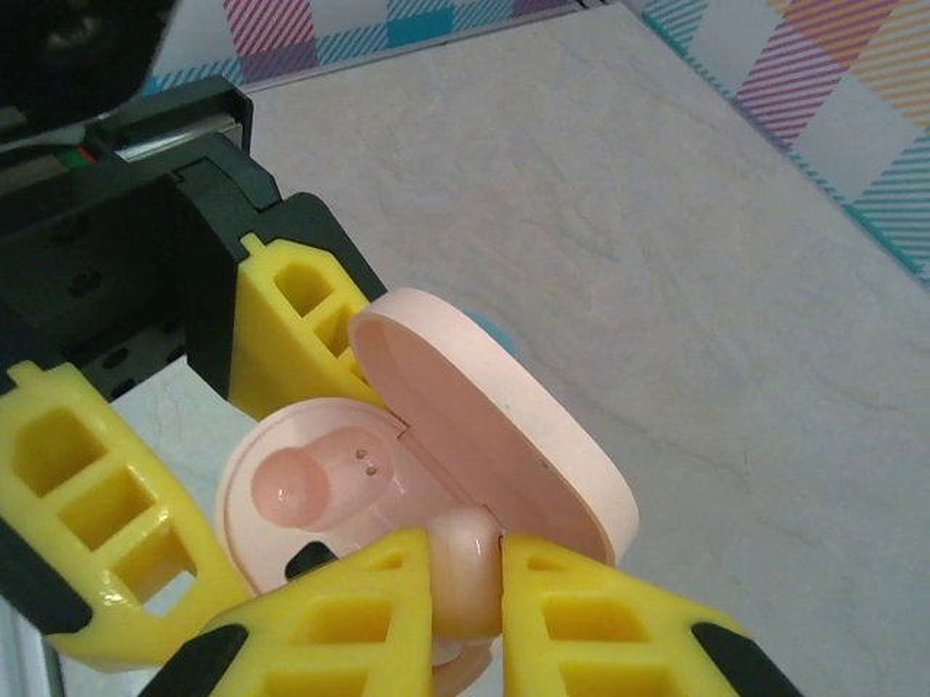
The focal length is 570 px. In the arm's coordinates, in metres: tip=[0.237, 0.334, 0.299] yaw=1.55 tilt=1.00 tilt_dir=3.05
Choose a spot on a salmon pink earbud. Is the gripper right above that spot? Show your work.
Salmon pink earbud: pixel (462, 536)
Going straight down, the gripper lands at: (467, 565)
Offset right in the picture ≈ -0.002 m
Offset up in the picture ≈ 0.002 m
Picture right, in the arm's axes = (cos(yaw), sin(yaw)) = (cos(1.55), sin(1.55)) = (0.021, 1.000)
Picture up, in the arm's axes = (-sin(yaw), cos(yaw)) = (-1.000, 0.021)
Move = offset right · picture right + offset up · picture up = -0.002 · (0.021, 1.000) + 0.002 · (-1.000, 0.021) = (-0.002, -0.002) m
New position = tip + move = (0.237, 0.334) + (-0.002, -0.002) = (0.235, 0.332) m
Distance to move = √((-0.002)² + (-0.002)²) = 0.003 m
Lined up (within 0.02 m)? 0.003 < 0.02, so yes
